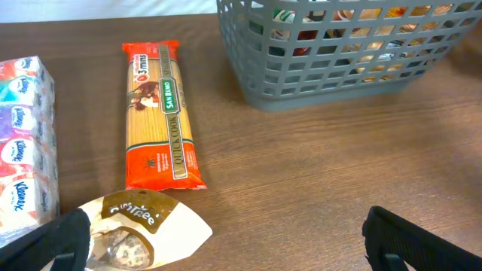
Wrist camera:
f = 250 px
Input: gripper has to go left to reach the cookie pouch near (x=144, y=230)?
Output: yes
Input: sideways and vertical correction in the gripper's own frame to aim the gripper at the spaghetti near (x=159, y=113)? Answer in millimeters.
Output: left 113 mm, down 49 mm
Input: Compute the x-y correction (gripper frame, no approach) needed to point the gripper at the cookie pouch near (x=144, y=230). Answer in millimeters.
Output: left 86 mm, down 100 mm
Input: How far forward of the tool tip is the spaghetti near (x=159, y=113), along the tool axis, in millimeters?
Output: approx. 247 mm
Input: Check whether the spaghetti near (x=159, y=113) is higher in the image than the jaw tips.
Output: yes
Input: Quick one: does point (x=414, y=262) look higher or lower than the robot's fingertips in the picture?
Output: lower
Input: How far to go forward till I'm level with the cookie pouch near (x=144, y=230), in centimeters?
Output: approx. 8.7 cm
